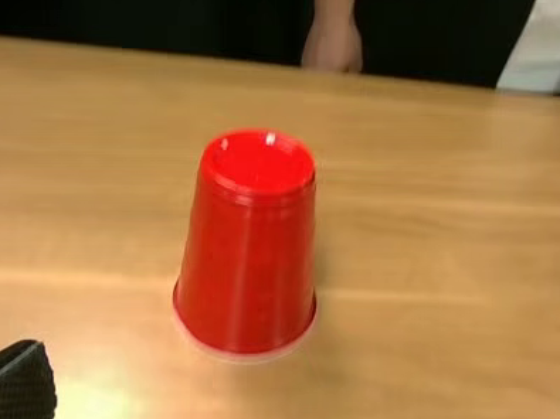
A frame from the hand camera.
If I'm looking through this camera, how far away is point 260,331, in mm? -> 329 millimetres
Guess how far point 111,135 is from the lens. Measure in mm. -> 506 millimetres
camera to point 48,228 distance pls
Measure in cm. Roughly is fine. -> 41 centimetres
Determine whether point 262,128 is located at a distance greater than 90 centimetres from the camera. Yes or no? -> no
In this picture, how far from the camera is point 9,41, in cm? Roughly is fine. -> 63 centimetres
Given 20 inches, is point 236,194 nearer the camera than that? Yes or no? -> yes
